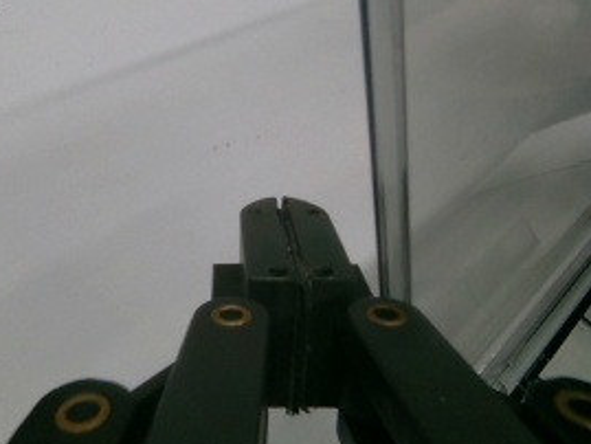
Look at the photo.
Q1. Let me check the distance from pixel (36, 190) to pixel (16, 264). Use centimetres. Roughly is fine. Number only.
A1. 3

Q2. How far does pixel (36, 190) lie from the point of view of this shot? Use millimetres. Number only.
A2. 162

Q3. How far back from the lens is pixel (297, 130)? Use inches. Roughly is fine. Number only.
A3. 8

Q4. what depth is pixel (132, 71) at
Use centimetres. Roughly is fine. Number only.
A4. 21

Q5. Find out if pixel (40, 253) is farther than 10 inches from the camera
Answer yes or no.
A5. no

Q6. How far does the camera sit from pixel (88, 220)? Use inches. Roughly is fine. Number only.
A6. 6

